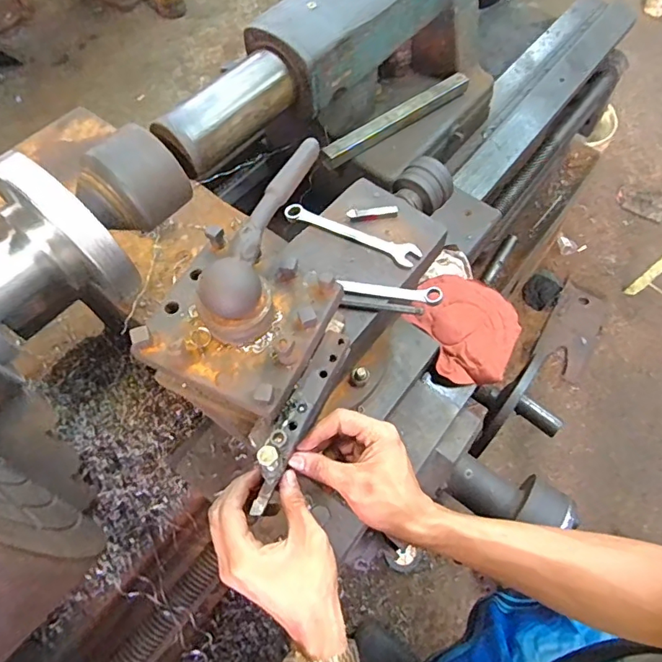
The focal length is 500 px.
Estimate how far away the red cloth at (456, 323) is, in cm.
70.3
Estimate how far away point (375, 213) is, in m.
0.598
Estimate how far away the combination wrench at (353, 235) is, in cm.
59.3
